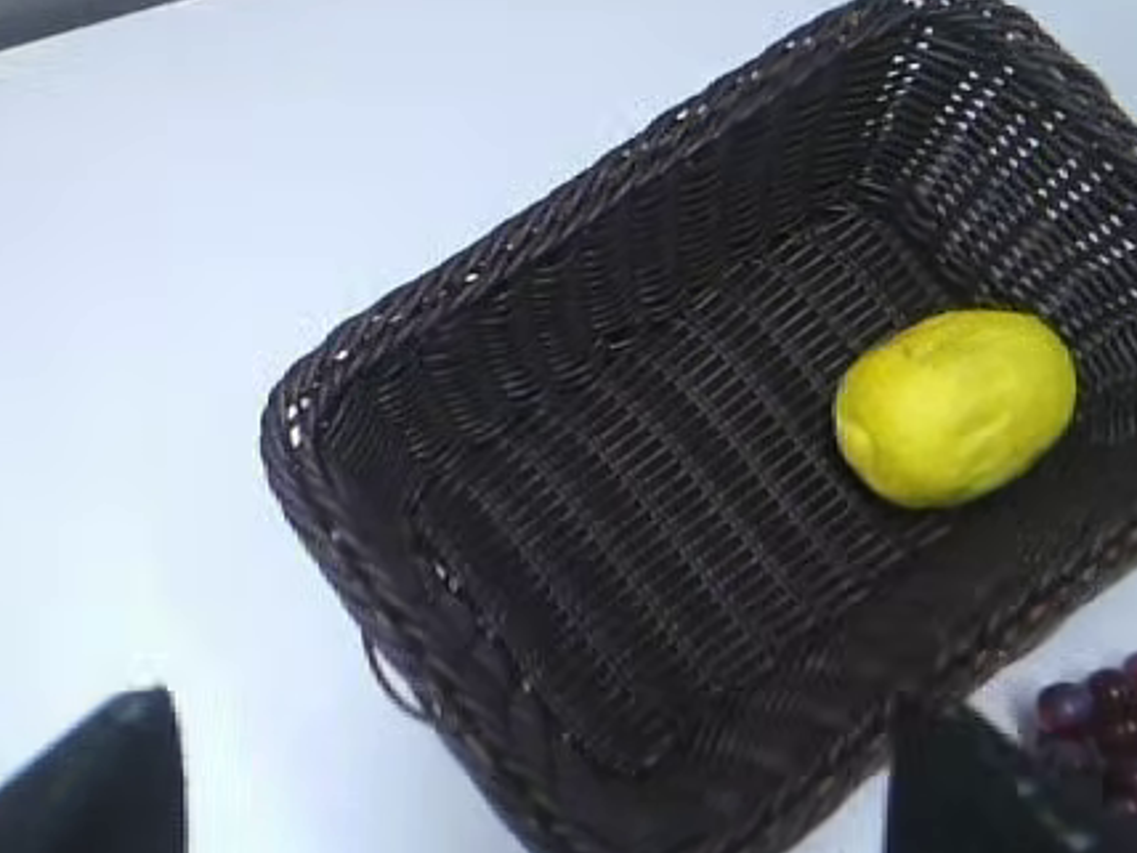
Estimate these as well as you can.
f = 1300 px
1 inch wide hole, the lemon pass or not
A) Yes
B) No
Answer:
B
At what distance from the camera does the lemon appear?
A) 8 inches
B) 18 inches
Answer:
B
